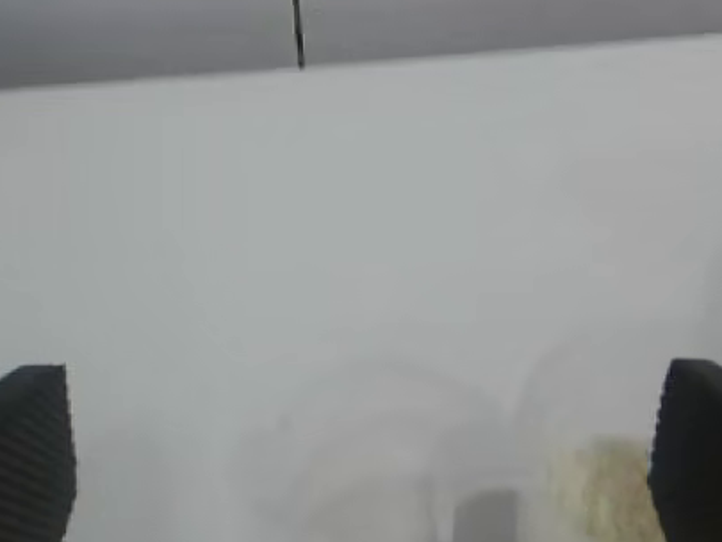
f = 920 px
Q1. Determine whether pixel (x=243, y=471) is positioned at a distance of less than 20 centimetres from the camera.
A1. No.

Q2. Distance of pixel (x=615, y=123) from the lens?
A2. ~42.6 centimetres.

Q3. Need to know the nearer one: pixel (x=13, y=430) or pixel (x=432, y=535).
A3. Pixel (x=13, y=430).

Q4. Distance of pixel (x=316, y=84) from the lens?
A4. ~46.8 centimetres.

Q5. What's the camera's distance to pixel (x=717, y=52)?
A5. ~47.0 centimetres.

